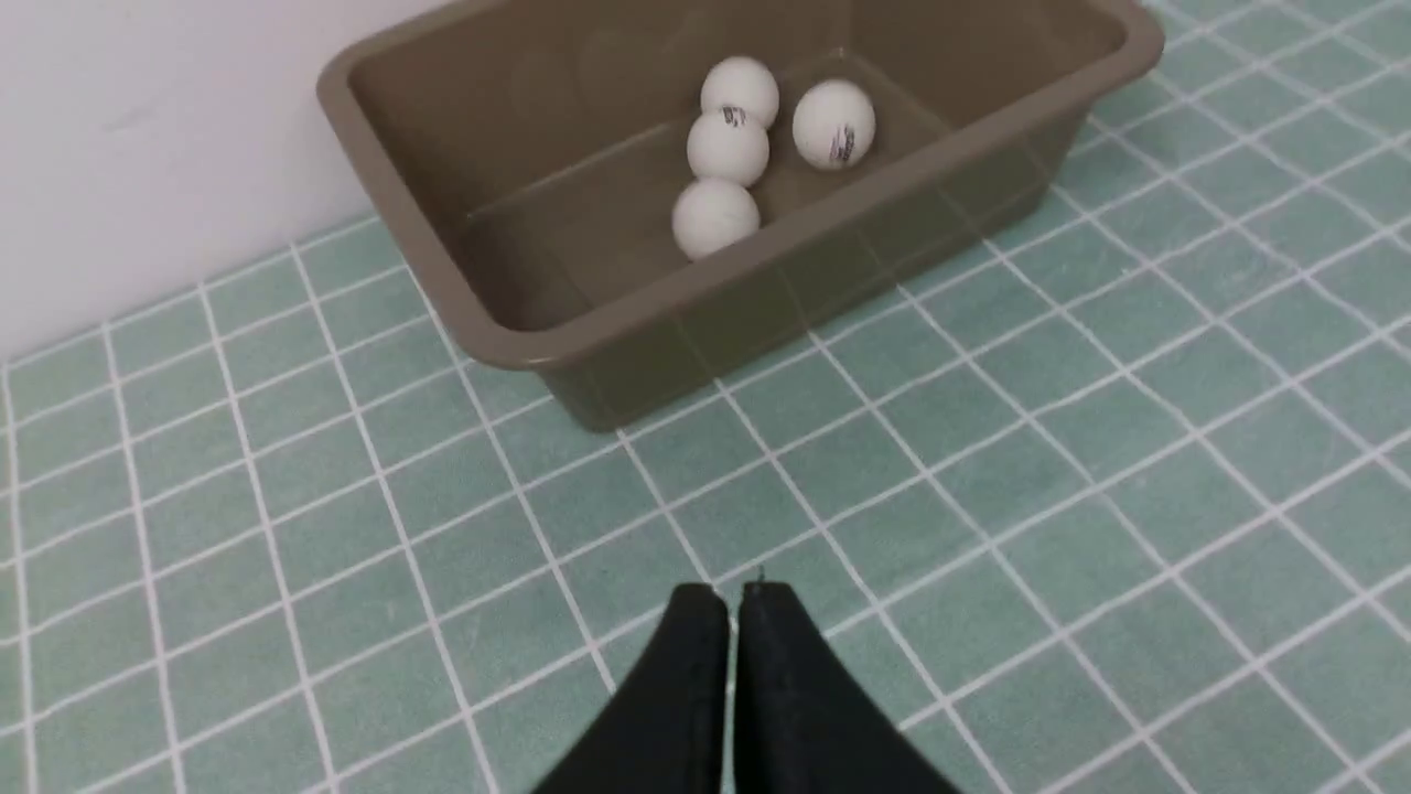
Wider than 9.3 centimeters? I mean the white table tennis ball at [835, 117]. no
